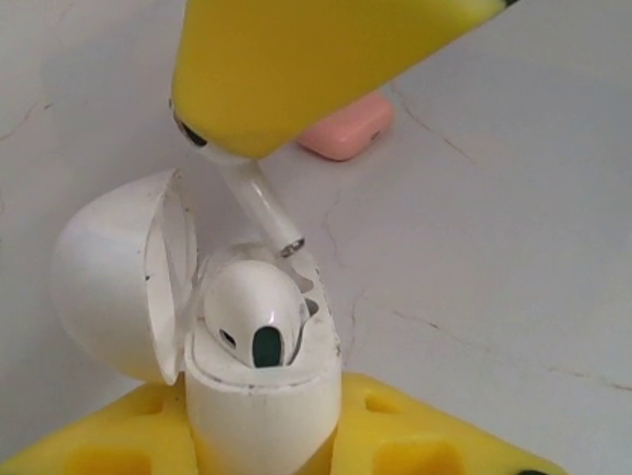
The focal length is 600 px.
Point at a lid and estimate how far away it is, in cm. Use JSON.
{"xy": [124, 260], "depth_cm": 6.9}
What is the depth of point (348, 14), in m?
0.063
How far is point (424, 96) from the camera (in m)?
0.397
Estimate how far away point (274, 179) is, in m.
0.333
